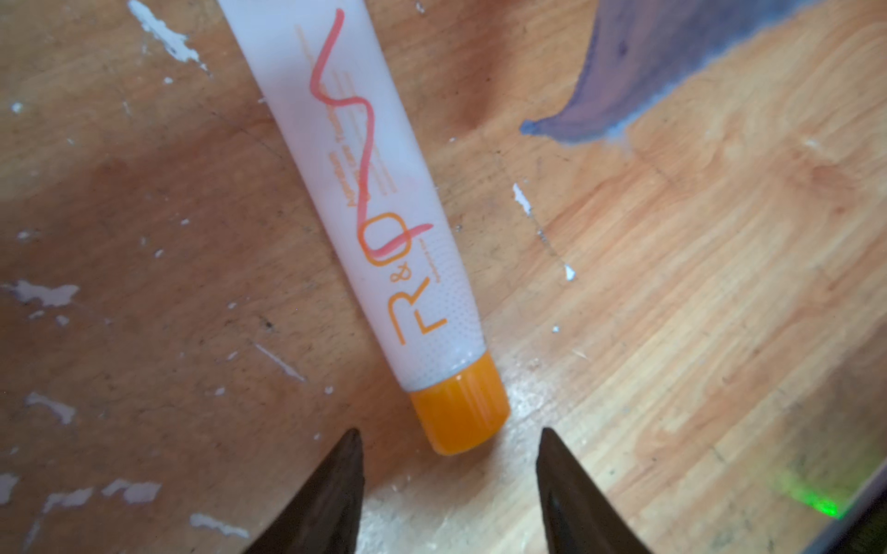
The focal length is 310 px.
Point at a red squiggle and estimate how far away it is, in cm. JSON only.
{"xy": [398, 241], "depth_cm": 9.5}
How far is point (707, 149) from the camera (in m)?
0.137
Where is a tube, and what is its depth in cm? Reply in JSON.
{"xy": [309, 45], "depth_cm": 9.5}
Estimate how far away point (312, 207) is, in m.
0.111
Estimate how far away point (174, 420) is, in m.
0.101
